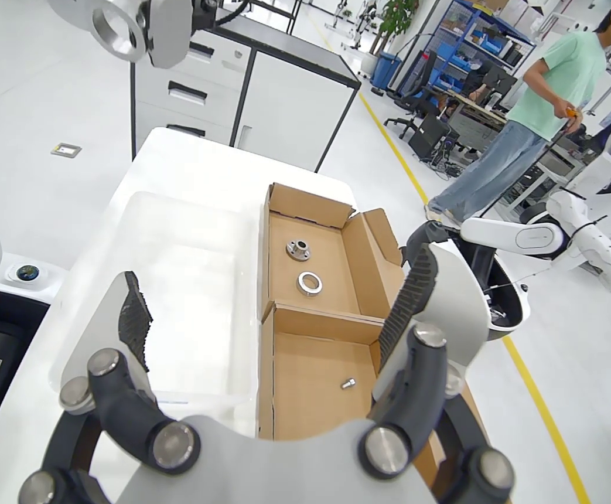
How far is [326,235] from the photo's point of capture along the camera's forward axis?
689 millimetres

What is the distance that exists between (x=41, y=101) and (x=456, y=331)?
2767 mm

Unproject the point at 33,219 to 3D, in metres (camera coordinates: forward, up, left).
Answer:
(1.195, 0.153, 1.282)

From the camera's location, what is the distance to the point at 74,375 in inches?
2.84

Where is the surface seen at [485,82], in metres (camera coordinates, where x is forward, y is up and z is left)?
(3.629, 2.157, -2.283)

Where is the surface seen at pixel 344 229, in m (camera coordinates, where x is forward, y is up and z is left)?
(0.720, 0.056, -0.089)

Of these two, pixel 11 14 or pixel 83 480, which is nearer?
pixel 83 480

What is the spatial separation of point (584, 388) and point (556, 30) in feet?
18.486

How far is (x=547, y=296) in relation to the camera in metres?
2.544

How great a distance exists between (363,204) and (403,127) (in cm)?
259.1

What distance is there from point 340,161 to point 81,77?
7.701 ft

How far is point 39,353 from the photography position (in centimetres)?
30.4

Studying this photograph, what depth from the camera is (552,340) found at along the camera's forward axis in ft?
6.914

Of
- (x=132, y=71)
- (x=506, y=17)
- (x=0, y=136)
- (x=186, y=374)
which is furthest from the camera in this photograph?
(x=506, y=17)

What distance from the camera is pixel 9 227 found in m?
1.125

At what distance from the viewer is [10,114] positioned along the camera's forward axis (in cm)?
158.2

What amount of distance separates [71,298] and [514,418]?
1999mm

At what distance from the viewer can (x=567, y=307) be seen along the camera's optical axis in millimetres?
2563

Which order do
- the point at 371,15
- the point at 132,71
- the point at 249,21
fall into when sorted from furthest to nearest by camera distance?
the point at 371,15
the point at 249,21
the point at 132,71

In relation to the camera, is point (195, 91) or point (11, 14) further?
point (11, 14)

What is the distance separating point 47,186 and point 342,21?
6485 millimetres

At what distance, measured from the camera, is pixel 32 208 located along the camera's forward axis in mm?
1229

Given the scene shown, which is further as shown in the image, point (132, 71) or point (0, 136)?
point (0, 136)
